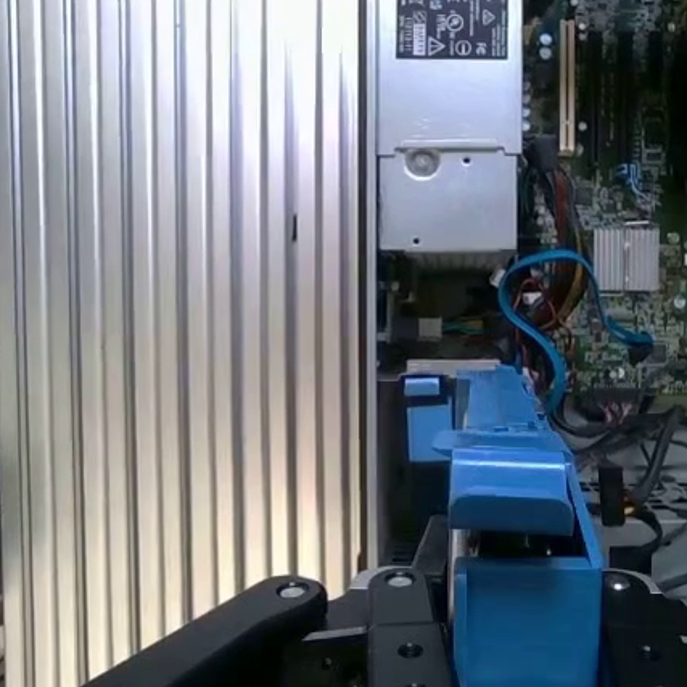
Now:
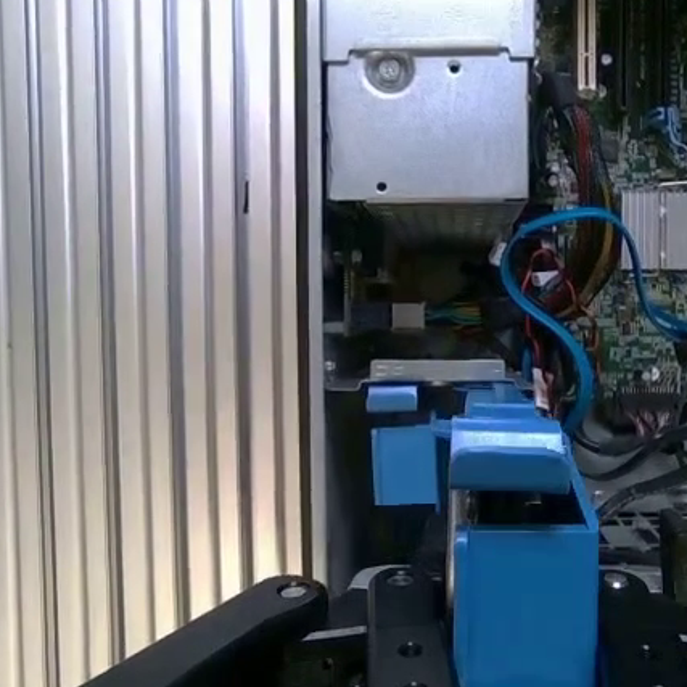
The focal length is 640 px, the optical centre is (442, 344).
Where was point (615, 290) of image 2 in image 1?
[589, 306]
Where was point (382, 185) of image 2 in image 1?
[416, 240]
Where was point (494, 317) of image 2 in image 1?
[493, 328]
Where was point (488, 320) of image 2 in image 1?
[488, 331]
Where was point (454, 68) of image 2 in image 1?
[466, 160]
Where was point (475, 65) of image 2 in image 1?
[481, 158]
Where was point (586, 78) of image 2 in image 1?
[566, 140]
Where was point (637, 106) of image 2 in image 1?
[607, 162]
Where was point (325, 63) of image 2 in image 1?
[379, 156]
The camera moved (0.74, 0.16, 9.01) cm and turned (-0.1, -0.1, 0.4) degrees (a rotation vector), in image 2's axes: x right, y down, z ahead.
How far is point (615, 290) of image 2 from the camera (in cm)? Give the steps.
Same point in image 1: (589, 306)
Lens distortion: small
Without the rotation = (589, 306) rotated by (0.1, 0.1, -0.4) degrees = (590, 304)
Shift in x = 590 - 615 = -25 px
Pixels from centre = 590 - 442 = 148 px
Depth = (focal length · move right - pixels from centre · move ahead) / shift = (640 · 0.74 - 148 · 9.01) / (-25) = (473.6 - 1333.48) / (-25) = -859.88 / (-25) = 34.4 cm
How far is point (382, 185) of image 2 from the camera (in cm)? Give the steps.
Same point in image 1: (416, 240)
Lens distortion: small
Without the rotation = (416, 240) rotated by (0.1, 0.1, -0.4) degrees = (416, 239)
Shift in y = 239 - 185 = 54 px
Pixels from centre = 239 - 344 = -105 px
Depth = (focal length · move down - pixels from centre · move ahead) / shift = (640 · 0.16 - (-105) · 9.01) / 54 = (102.4 - (-946.05)) / 54 = 1048.45 / 54 = 19.4 cm
